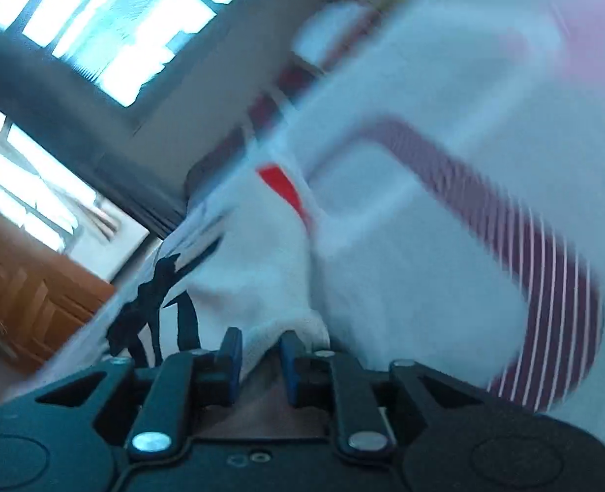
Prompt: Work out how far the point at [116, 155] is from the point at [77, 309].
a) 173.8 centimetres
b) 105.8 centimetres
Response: b) 105.8 centimetres

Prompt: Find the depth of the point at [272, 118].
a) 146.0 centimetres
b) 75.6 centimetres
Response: a) 146.0 centimetres

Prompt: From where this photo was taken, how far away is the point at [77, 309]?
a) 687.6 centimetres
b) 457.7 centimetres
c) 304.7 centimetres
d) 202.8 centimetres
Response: d) 202.8 centimetres

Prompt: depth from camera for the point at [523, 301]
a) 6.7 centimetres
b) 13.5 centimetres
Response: b) 13.5 centimetres

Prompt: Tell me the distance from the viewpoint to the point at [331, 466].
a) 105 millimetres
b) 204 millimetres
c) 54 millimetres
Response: c) 54 millimetres

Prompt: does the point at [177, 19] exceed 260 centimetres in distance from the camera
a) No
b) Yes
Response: a) No

